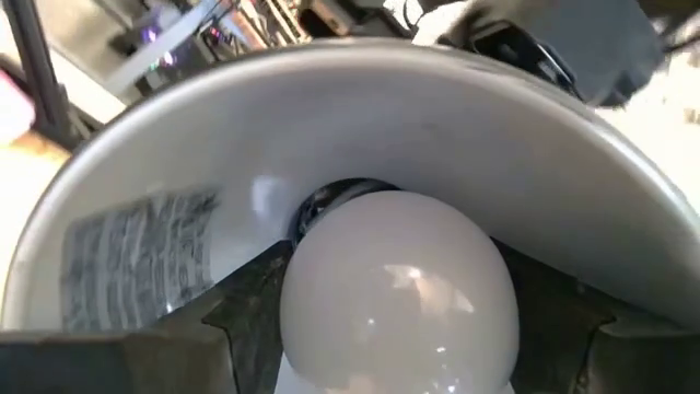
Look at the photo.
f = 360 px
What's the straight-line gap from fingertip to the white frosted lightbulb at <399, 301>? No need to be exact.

0.04 metres

